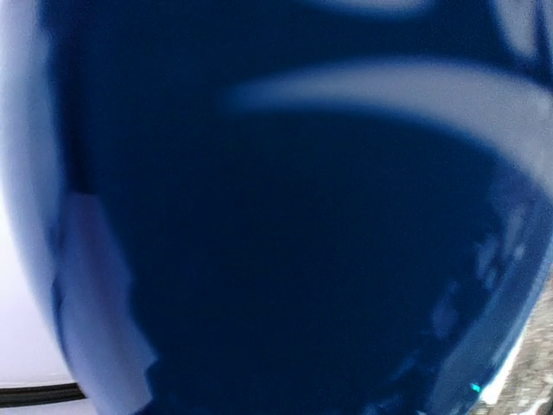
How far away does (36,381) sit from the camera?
1.347ft

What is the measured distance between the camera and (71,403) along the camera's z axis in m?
0.428

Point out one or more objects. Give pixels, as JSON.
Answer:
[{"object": "dark blue label", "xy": [276, 226]}]
